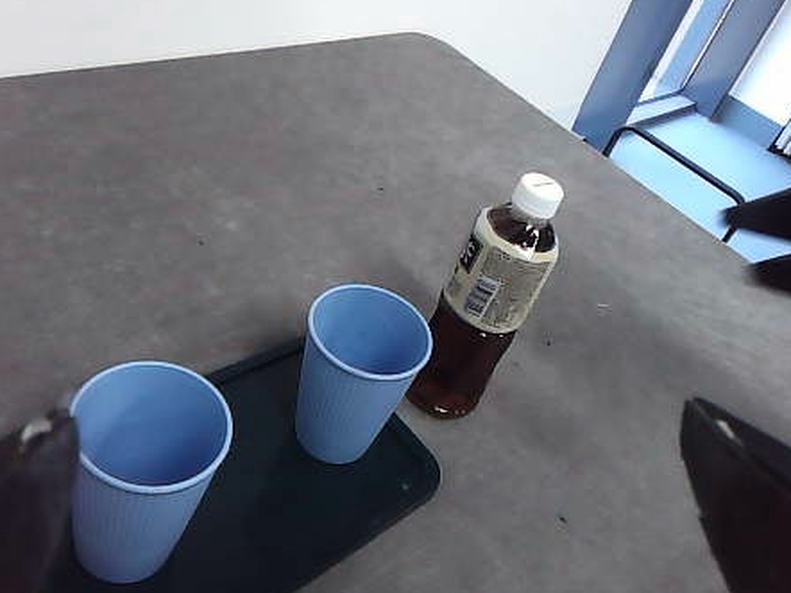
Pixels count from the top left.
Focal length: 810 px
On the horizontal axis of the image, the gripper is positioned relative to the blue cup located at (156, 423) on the right.
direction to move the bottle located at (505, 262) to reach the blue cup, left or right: left
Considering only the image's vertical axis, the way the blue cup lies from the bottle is down.
